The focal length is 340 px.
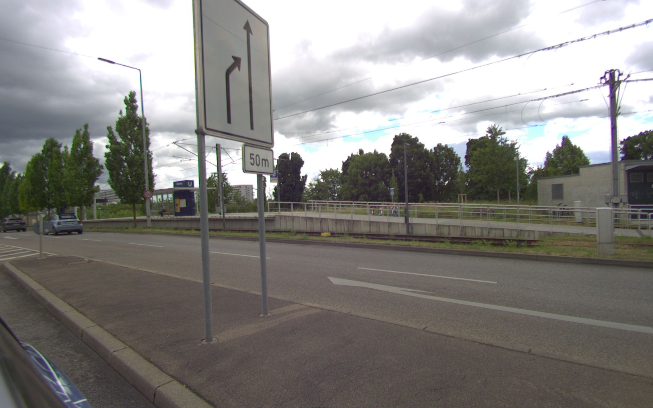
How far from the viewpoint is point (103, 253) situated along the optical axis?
12230 mm

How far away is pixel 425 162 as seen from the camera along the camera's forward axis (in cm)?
4402

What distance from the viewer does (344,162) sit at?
51177mm

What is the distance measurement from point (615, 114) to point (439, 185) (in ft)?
88.0

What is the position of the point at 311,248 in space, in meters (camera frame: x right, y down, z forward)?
(-0.36, 1.60, 12.22)

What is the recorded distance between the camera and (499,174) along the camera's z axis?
2961cm

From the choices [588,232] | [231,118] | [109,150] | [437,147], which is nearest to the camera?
[231,118]

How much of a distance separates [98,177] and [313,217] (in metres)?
24.2

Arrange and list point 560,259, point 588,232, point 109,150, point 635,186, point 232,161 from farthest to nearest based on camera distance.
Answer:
point 232,161 → point 109,150 → point 635,186 → point 588,232 → point 560,259

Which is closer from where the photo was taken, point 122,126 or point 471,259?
point 471,259

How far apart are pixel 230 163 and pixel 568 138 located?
3970cm

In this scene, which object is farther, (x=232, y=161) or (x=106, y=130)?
(x=232, y=161)

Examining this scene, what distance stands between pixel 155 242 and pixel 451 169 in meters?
38.7

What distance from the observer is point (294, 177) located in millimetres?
57683

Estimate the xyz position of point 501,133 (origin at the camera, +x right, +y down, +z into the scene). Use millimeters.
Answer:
(16040, -6005, 30257)

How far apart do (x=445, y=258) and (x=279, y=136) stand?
6.88m

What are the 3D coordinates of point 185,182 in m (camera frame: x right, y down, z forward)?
(-13.71, -2.05, 34.24)

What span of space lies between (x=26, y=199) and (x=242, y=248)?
146 ft

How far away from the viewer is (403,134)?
47.1m

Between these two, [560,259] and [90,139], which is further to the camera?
[90,139]

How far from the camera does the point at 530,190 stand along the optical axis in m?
41.8

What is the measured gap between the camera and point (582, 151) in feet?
130

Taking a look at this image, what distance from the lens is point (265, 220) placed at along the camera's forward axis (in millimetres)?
24770
